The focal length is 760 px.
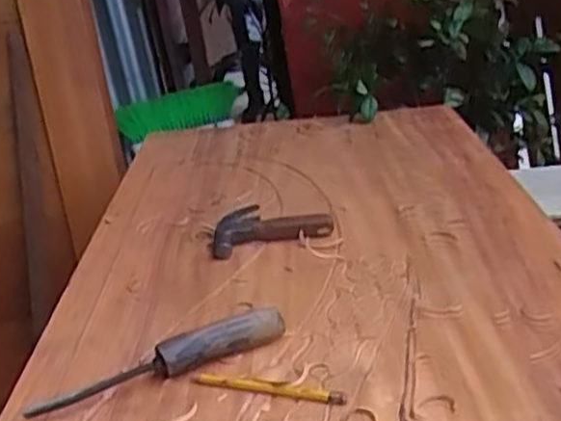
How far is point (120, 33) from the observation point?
180.5 centimetres

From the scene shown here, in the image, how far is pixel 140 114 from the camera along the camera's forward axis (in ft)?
5.92

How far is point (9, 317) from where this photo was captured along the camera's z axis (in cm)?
157.9

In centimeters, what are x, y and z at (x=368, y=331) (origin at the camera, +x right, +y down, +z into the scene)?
(8.6, 11.9, 73.8)

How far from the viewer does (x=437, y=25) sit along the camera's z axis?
4.485 feet

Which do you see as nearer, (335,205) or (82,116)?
(335,205)

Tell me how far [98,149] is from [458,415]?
3.751ft

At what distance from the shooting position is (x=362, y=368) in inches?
26.58

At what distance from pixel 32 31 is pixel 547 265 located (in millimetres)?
1116

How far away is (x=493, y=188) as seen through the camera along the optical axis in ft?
3.41

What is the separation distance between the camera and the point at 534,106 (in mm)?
1575

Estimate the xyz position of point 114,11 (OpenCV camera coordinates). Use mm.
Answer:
(-378, -454, 1760)

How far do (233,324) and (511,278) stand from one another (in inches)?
12.15

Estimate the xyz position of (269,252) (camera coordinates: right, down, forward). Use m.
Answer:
(-0.013, 0.051, 0.907)

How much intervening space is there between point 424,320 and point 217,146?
640mm

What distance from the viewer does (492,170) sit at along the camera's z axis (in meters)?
1.09

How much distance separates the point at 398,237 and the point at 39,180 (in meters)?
0.91

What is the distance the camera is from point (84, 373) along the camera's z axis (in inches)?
28.77

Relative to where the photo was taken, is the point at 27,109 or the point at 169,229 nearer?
the point at 169,229

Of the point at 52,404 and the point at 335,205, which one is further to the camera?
the point at 335,205

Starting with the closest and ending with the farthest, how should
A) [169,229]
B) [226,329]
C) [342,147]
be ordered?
[226,329]
[169,229]
[342,147]

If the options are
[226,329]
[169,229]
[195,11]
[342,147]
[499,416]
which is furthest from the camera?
[195,11]

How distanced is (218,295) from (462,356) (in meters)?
0.28
